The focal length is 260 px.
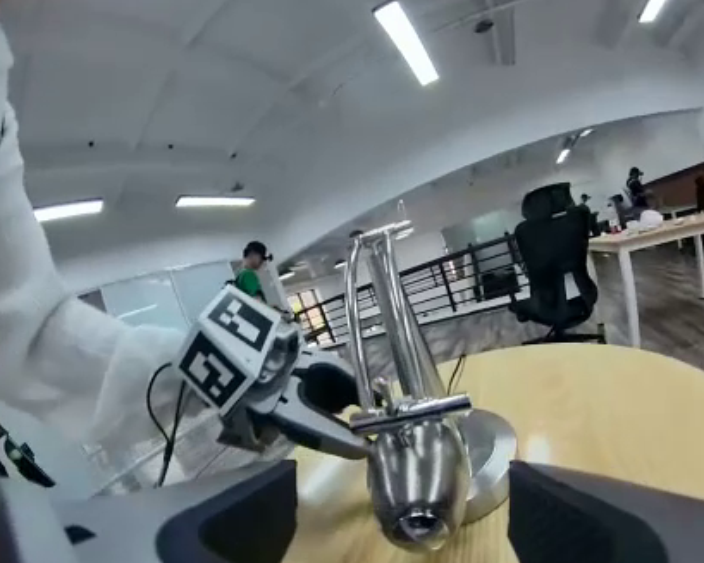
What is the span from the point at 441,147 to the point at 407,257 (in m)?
2.565

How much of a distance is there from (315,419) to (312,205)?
5053 mm

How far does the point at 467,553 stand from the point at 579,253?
1669mm

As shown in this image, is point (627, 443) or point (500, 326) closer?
point (627, 443)

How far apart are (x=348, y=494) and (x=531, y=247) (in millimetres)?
1511

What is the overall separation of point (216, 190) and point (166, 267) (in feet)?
5.268

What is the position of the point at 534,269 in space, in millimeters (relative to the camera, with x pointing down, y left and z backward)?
(-111, -1041, -1299)

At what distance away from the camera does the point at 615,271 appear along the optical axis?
110.41 inches

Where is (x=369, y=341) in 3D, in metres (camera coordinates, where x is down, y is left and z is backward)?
(1.067, -0.296, -4.549)

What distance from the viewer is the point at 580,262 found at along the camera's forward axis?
119.8 cm

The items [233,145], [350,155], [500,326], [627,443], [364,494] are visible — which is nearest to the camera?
[627,443]

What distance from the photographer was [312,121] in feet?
13.006

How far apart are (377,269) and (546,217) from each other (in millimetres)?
1436

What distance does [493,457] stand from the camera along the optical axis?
0.170 metres

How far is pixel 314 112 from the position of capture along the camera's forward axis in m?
3.797

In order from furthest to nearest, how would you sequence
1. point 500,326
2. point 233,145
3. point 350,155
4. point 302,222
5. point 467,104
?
point 302,222 > point 350,155 > point 233,145 > point 467,104 > point 500,326

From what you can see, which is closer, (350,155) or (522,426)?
(522,426)

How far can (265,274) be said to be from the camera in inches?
216.02

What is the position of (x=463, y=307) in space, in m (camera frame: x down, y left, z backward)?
(0.389, -1.862, -4.080)

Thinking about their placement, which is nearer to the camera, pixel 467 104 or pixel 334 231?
pixel 467 104

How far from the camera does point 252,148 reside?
160.64 inches

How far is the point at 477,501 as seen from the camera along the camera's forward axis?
0.473 feet

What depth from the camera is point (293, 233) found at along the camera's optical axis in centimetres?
531.6
